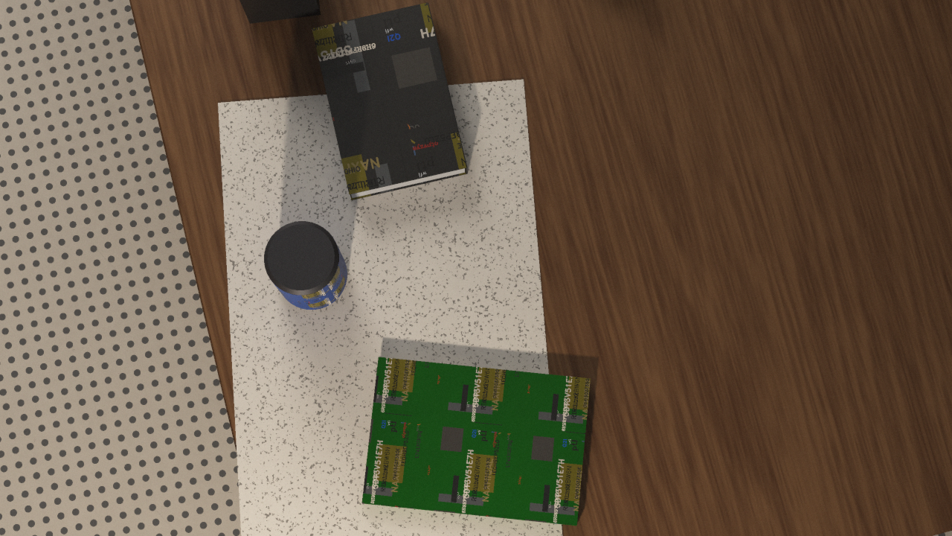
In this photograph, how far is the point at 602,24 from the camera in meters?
1.806

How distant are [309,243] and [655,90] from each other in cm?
41.6

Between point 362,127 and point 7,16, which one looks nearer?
point 362,127

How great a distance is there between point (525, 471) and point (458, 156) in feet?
1.089

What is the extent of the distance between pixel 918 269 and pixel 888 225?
56 millimetres

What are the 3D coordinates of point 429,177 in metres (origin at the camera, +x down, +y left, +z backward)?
(-0.095, 0.049, -1.763)

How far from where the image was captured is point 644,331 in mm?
1750

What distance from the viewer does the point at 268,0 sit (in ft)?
5.712

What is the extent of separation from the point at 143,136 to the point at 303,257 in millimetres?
872

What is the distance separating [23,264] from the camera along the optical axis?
2.416 metres

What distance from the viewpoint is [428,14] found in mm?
1777

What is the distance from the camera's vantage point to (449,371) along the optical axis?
5.681 ft

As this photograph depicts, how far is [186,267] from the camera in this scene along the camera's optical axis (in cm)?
241.4

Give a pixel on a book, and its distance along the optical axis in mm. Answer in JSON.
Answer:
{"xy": [390, 101], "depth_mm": 1761}

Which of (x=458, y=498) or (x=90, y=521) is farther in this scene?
(x=90, y=521)

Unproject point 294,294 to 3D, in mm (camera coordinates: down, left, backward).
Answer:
(26, 178, -1650)

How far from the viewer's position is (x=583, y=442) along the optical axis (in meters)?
1.719
